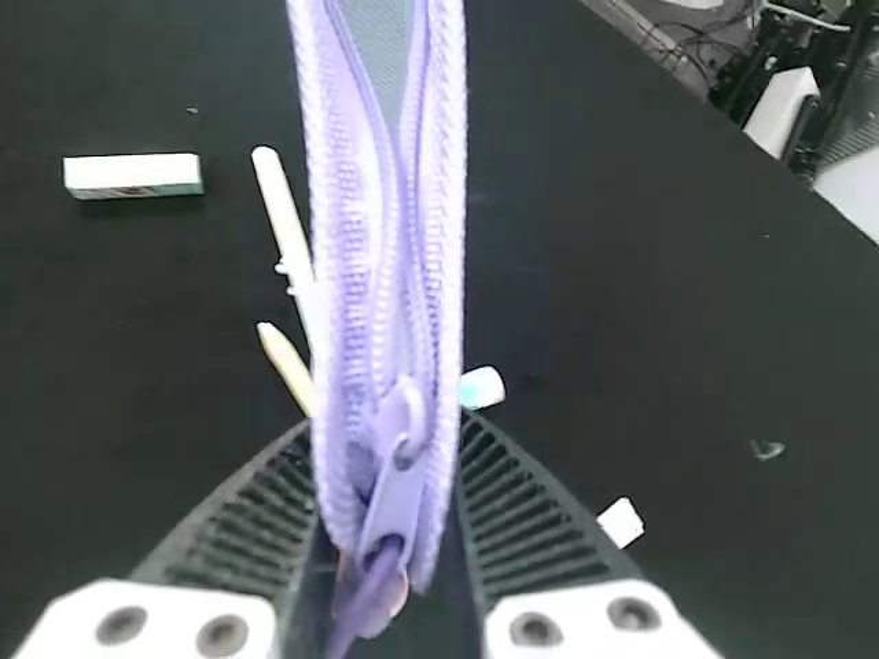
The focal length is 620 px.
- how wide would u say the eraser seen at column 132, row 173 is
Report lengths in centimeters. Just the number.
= 2.2
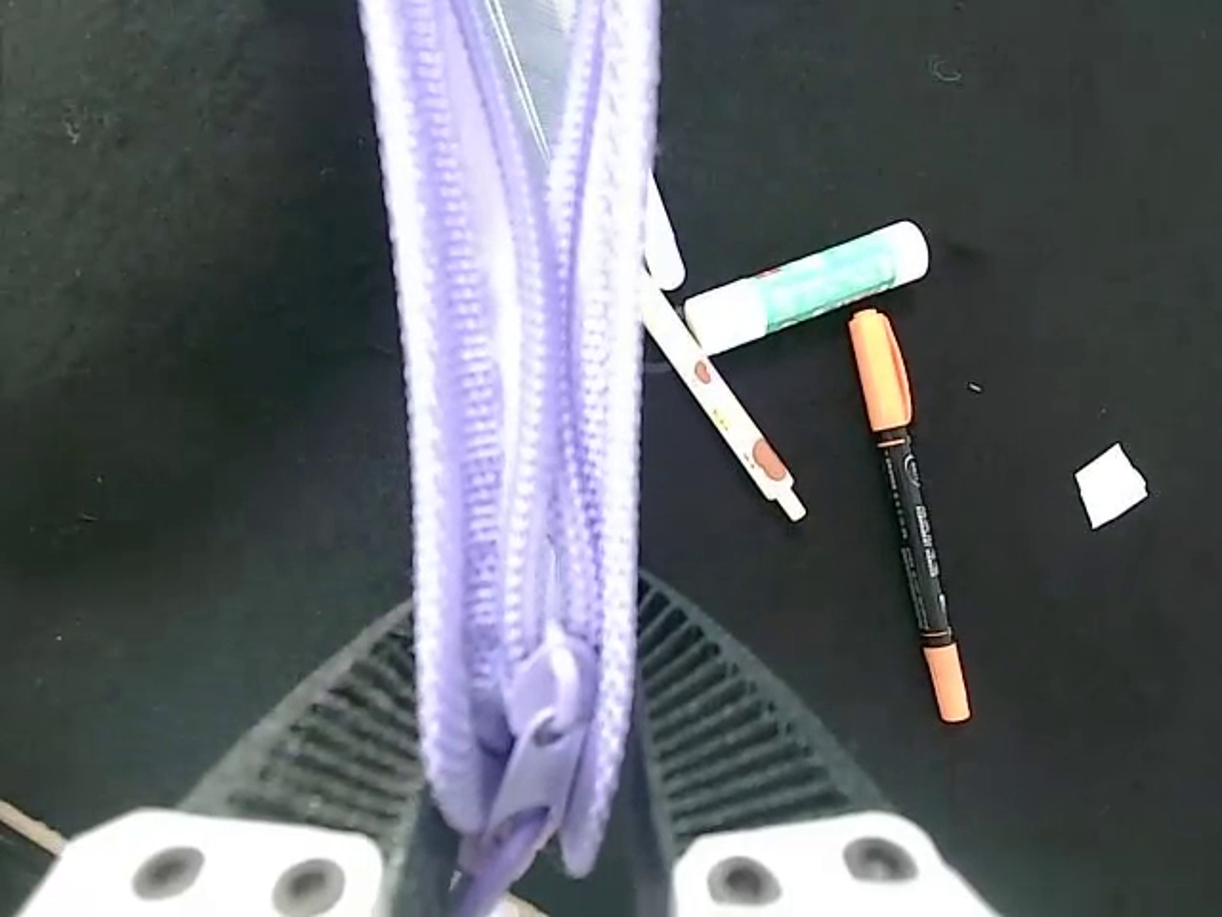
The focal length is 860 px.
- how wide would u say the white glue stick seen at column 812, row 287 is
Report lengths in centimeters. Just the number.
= 1.9
